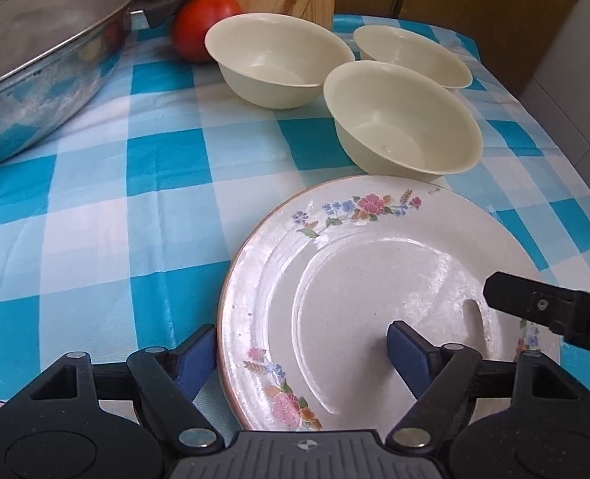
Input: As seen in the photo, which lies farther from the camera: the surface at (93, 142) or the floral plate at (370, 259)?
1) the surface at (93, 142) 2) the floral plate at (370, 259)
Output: 1
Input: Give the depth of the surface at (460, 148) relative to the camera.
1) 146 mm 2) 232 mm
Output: 2
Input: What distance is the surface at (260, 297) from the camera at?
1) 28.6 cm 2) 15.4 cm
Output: 2
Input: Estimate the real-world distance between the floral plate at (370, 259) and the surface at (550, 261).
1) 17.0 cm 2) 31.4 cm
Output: 1
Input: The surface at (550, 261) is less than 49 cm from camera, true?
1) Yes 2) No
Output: 1
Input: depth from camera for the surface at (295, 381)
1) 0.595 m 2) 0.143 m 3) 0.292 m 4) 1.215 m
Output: 2
